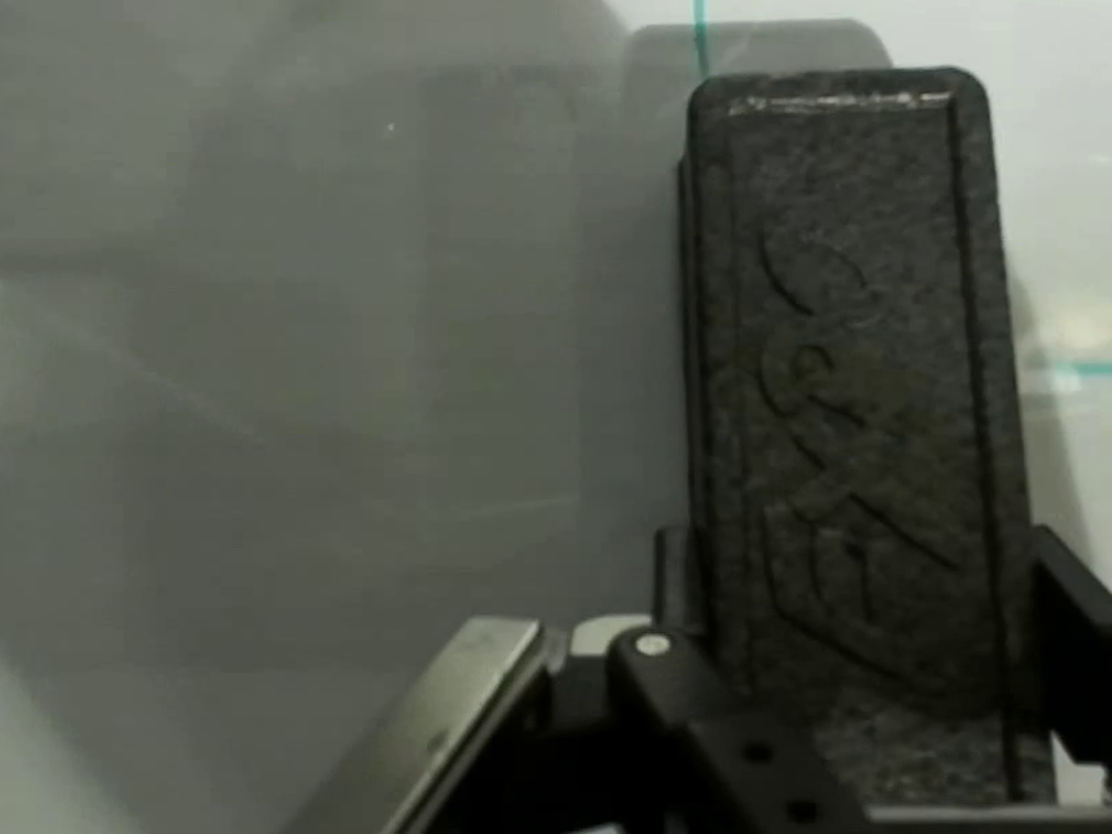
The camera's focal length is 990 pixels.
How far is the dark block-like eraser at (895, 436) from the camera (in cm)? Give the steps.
Physical span ≈ 5.0 cm
Edge pixels: (693, 453), (1020, 426)
Apparent span = √((1020 - 693)² + (453 - 426)²) = 328 px
Distance = focal length · physical span / apparent span = 990 · 5.0 / 328 = 15.1 cm
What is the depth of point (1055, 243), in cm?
19.1
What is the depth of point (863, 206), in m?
0.157
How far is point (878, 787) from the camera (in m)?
0.140
